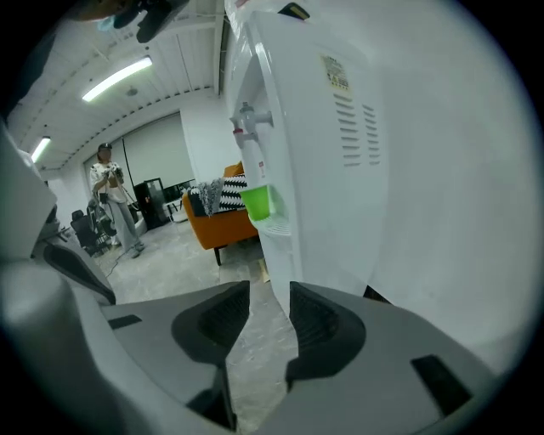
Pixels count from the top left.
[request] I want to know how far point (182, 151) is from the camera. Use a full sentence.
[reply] The estimated depth of point (182, 151) from the camera is 2.456 meters.
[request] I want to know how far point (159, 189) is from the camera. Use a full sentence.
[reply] The estimated depth of point (159, 189) from the camera is 2.343 meters.
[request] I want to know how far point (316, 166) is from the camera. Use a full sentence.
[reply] The estimated depth of point (316, 166) from the camera is 0.157 meters.
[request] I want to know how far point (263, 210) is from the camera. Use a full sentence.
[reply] The estimated depth of point (263, 210) from the camera is 0.284 meters.
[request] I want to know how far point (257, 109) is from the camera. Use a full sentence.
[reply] The estimated depth of point (257, 109) from the camera is 0.211 meters.
